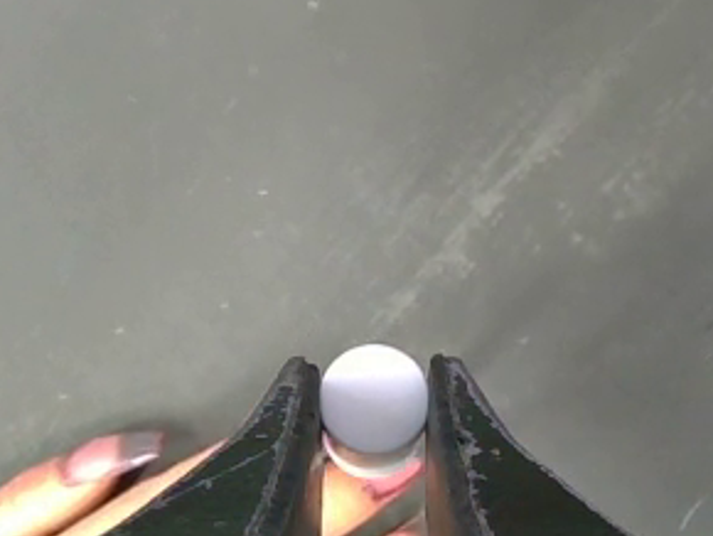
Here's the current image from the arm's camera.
What's the camera depth reading for the point at 537,502? Answer in millimetres.
approximately 91 mm
what depth is the point at 315,134 at
Answer in millimetres.
approximately 203 mm
Distance, the point at 283,456 to the point at 121,406? Answer in millimetres.
approximately 135 mm
Is the distance from the camera to the point at 283,456 smaller than the distance from the camera to the point at 647,436?
yes
Does the gap between the lens and the point at 436,6 exceed 400 mm?
no
Checking: how far is the point at 252,193 from my camera right now? Answer in millimetres.
approximately 210 mm
Report the depth value at the point at 121,406. Answer in millimetres.
approximately 230 mm
Could you tell me how far apart the point at 537,502 and the point at 315,134 really are? Answer in millimetres.
approximately 125 mm
